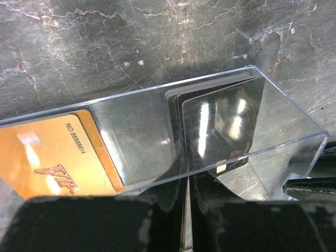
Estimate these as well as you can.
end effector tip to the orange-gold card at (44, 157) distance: 8.7 cm
